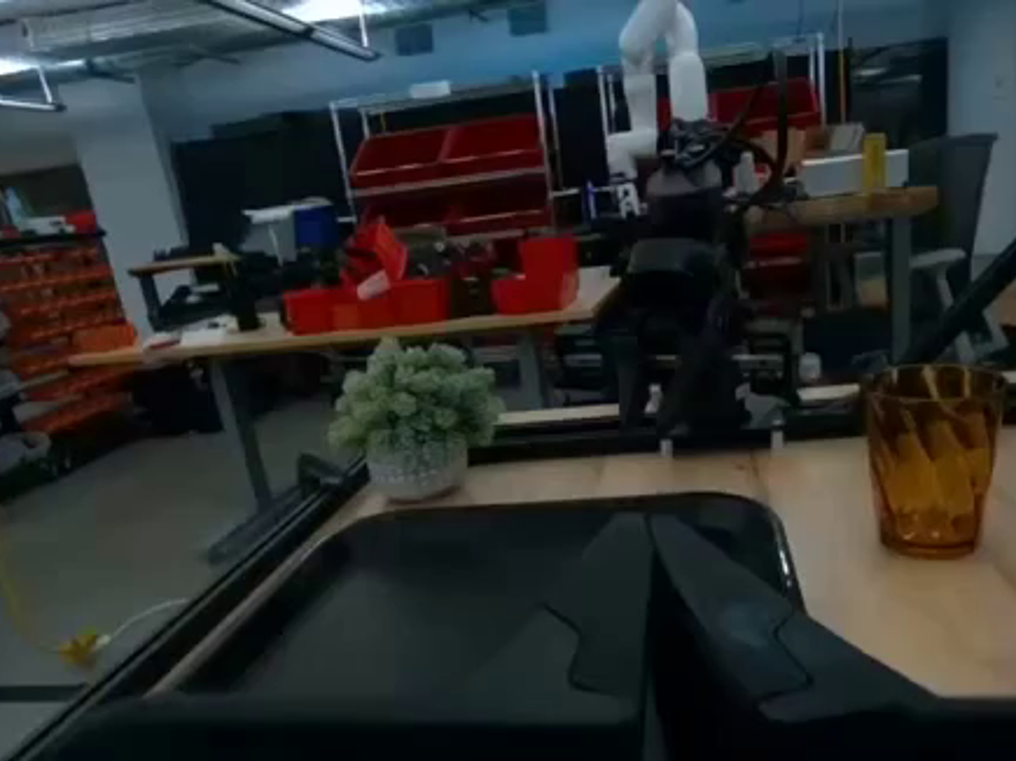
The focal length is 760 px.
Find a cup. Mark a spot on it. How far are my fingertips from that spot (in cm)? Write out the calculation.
Where the fingertips would meet: pixel (657, 560), depth ≈ 11.0 cm
Cup: pixel (937, 405), depth ≈ 46.1 cm
Ahead = object depth - fingertip depth = 46.1 - 11.0 = 35.1 cm
Right of the fingertips ≈ 20.4 cm
Down from the fingertips ≈ -3.3 cm
Distance = √(ahead² + right² + down²) = √(35.1² + 20.4² + (-3.3)²) = 40.7 cm
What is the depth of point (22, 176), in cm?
524.4
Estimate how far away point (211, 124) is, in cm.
528.9
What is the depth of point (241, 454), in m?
3.341
